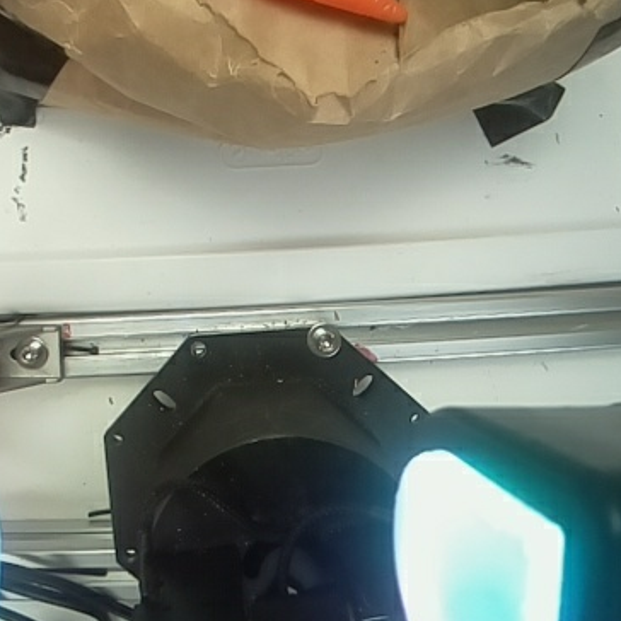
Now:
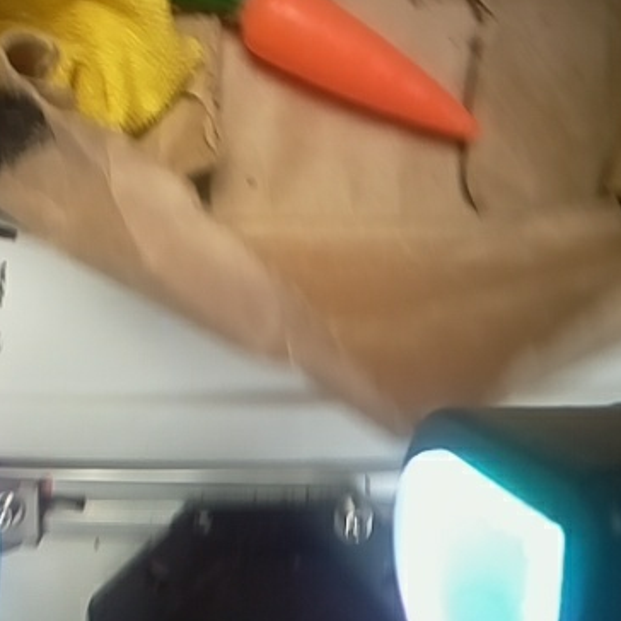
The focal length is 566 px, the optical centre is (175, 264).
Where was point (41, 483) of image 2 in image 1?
[62, 328]
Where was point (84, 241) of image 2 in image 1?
[91, 29]
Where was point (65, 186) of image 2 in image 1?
out of view
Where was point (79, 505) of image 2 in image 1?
[92, 354]
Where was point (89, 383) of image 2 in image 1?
[98, 243]
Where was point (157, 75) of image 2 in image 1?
out of view
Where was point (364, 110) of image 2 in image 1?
[313, 6]
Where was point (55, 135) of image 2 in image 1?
out of view
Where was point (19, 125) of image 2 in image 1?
out of view
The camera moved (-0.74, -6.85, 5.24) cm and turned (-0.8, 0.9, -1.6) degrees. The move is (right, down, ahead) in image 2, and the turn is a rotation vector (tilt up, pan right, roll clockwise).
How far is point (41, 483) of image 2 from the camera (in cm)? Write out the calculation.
In image 1: (62, 328)
Lens distortion: small
With the camera's turn undone = (62, 328) rotated by (0.8, -0.9, 1.6) degrees = (51, 317)
Parallax in y = 317 − 483 = -166 px
Pixels from centre = 317 − 264 = 53 px
Depth = (focal length × move down − pixels from centre × move ahead) ÷ parallax = (566 × (-6.85) − 53 × 5.24) ÷ (-166) = (-3877.1 − 277.72) ÷ (-166) = -4154.82 ÷ (-166) = 25.0 cm
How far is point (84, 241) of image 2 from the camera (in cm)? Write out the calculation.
In image 1: (91, 29)
Lens distortion: small
With the camera's turn undone = (91, 29) rotated by (0.8, -0.9, 1.6) degrees = (88, 17)
Parallax in y = 17 − 241 = -224 px
Pixels from centre = 17 − 264 = -247 px
Depth = (focal length × move down − pixels from centre × move ahead) ÷ parallax = (566 × (-6.85) − (-247) × 5.24) ÷ (-224) = (-3877.1 − (-1294.28)) ÷ (-224) = -2582.82 ÷ (-224) = 11.5 cm
